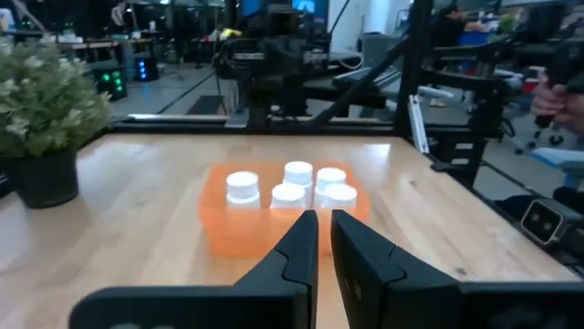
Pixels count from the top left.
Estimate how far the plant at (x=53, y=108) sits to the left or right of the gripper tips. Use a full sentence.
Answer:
The side offset from the fingertips to the plant at (x=53, y=108) works out to 28.7 cm left.
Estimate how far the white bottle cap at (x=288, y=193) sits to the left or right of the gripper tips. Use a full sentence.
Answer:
The side offset from the fingertips to the white bottle cap at (x=288, y=193) works out to 1.7 cm left.
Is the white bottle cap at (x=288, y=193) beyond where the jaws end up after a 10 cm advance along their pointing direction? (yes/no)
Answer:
Yes.
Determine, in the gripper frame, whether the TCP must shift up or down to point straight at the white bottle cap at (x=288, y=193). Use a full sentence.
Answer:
In the gripper's own frame, the vertical direction toward the white bottle cap at (x=288, y=193) is down.
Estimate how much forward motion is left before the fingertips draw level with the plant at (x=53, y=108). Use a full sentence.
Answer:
The fingertips would come level with the plant at (x=53, y=108) after a forward move of 24.0 cm.
